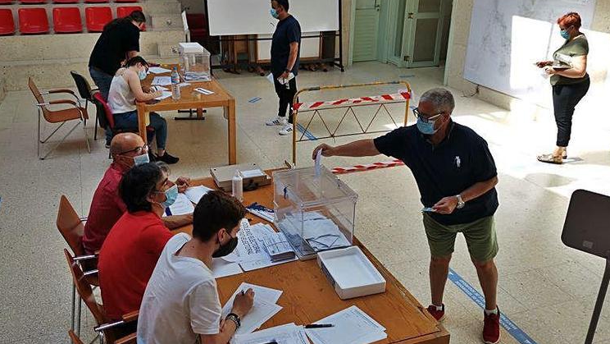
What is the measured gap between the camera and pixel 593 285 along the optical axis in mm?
3914

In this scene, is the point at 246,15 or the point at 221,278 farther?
the point at 246,15

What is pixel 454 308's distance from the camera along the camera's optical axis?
3608 millimetres

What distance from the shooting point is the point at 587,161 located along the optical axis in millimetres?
6185

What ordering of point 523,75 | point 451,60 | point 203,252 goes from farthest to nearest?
1. point 451,60
2. point 523,75
3. point 203,252

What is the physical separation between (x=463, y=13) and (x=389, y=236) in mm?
5747

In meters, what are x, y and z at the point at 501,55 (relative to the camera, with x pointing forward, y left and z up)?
(8.06, -3.03, 1.80)

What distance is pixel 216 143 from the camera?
21.2 ft

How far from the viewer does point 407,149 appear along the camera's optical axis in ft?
9.91

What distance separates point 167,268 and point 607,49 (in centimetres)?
639

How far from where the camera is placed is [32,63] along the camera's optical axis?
8.41 m

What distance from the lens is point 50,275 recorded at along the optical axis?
12.5ft

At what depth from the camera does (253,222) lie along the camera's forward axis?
3.02m

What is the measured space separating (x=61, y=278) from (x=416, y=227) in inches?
115

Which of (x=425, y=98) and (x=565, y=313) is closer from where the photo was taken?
(x=425, y=98)

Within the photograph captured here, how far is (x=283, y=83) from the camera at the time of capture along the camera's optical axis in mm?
6637

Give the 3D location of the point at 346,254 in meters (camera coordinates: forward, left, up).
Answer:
(2.65, -0.21, -0.42)

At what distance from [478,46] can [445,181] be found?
6.39m

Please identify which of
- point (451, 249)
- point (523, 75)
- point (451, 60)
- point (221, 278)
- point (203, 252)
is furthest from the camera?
point (451, 60)

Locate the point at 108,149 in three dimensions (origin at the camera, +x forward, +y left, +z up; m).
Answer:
(6.22, 2.38, 0.28)

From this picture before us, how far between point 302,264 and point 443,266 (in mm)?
1053

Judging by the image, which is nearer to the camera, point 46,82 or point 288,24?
point 288,24

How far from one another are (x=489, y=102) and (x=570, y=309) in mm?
5358
